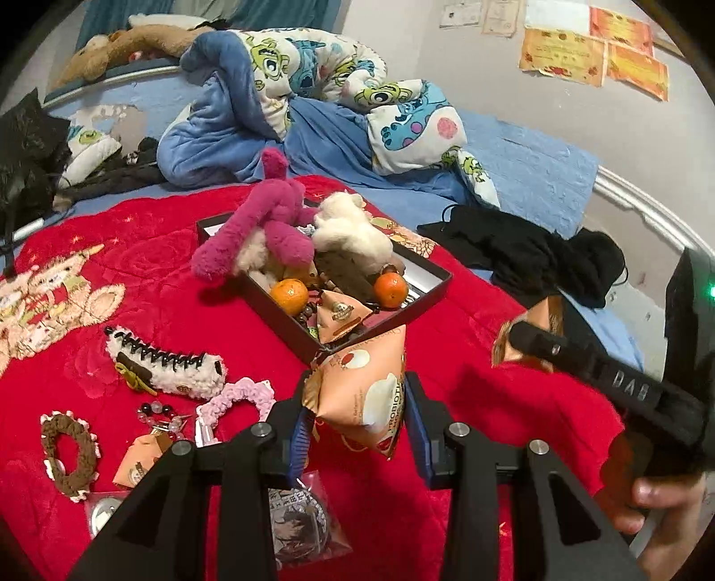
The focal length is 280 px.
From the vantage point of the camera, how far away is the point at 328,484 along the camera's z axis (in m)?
0.15

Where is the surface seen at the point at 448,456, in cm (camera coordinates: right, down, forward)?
(2.7, 4.5, 6.9)

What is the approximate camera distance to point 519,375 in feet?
0.85

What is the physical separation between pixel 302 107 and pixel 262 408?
36.75 inches

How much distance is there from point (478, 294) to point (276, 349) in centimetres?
28.3

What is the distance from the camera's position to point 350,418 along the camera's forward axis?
0.273 feet

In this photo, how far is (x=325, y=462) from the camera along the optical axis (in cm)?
16.6

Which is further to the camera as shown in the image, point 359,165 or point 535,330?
point 359,165

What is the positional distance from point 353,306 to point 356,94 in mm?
971

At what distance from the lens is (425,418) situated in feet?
0.28

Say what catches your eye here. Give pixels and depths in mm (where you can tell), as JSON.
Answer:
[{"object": "white plush", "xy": [353, 233], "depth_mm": 289}, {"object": "pink plush", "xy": [268, 224], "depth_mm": 276}, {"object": "red blanket", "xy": [447, 331], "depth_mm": 300}, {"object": "small packet", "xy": [139, 461]}, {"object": "pink scrunchie", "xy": [237, 402], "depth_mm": 184}, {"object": "box", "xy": [286, 322], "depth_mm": 229}]

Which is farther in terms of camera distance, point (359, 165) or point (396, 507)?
point (359, 165)

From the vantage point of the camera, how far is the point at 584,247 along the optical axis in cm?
50.4

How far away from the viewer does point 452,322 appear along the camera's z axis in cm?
31.6

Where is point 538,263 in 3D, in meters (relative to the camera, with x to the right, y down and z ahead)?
(0.325, -0.077, 0.412)

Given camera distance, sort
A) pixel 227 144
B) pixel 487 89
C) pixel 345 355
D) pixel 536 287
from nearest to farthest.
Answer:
1. pixel 345 355
2. pixel 536 287
3. pixel 227 144
4. pixel 487 89

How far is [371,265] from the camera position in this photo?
0.986 ft

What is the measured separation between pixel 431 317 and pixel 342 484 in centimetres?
21.8
